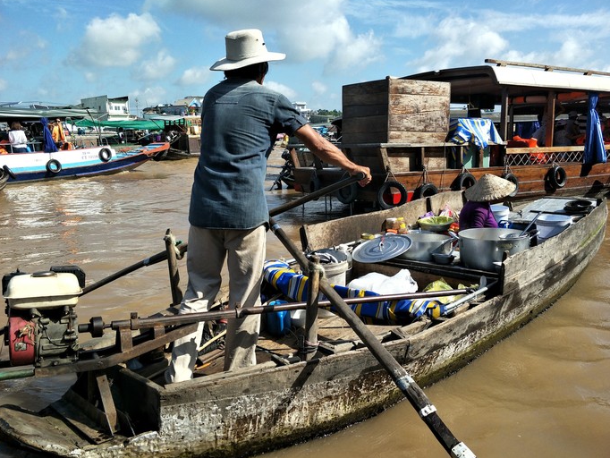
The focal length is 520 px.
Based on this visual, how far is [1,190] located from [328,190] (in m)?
14.8

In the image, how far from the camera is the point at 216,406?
2.61m

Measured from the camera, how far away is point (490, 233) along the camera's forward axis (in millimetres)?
4815

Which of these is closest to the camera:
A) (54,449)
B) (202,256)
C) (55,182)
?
(54,449)

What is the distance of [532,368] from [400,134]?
16.0 feet

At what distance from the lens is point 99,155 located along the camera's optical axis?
18380 mm

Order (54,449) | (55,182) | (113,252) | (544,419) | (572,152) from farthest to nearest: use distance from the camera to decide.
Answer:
(55,182)
(572,152)
(113,252)
(544,419)
(54,449)

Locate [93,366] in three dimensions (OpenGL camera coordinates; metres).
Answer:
(-0.98, -0.64, -2.42)

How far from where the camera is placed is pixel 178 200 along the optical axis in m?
13.3

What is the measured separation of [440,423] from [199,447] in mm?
1196

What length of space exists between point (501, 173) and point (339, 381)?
300 inches

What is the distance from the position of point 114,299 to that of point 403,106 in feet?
16.7

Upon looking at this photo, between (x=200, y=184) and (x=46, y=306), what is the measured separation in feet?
3.06

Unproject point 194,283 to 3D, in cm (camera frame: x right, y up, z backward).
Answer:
(-61, -30, -288)

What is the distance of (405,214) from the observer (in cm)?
616

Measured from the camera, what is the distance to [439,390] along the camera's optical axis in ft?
12.2

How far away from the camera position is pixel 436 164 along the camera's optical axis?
349 inches

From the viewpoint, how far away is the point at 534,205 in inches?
280

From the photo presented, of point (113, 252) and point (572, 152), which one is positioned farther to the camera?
point (572, 152)

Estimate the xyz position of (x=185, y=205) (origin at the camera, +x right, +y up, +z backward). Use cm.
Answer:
(-287, 57, -1256)

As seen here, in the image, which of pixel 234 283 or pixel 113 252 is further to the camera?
pixel 113 252

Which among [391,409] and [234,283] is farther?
[391,409]

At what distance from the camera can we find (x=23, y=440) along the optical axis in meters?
2.31
